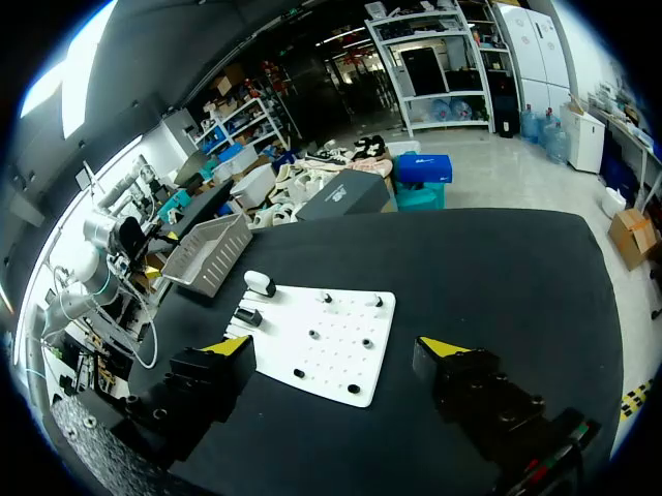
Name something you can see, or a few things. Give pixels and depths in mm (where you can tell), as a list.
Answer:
- case [257,282]: 360 mm
- basket [208,249]
- board [326,335]: 291 mm

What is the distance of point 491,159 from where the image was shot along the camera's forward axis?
1607mm

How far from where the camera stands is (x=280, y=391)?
10.34 inches

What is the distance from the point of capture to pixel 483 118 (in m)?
1.90

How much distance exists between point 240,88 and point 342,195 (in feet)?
11.27

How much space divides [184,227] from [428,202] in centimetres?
148.7

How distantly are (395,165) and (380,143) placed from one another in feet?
0.57

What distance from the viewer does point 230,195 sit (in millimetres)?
1510

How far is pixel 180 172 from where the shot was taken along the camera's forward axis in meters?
3.22

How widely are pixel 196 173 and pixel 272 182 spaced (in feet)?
8.32

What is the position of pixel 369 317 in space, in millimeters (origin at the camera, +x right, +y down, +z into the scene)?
(46, 78, 283)

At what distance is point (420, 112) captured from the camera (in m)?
2.35

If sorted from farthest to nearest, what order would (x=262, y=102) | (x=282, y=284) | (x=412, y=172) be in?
(x=262, y=102)
(x=412, y=172)
(x=282, y=284)

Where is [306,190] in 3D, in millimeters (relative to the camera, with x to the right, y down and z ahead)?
(-139, -333, 1011)

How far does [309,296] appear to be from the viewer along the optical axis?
0.35 m

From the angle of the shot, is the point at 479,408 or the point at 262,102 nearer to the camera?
the point at 479,408

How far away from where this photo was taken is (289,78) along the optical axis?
110.90 inches

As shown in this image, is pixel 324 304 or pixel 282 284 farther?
pixel 282 284
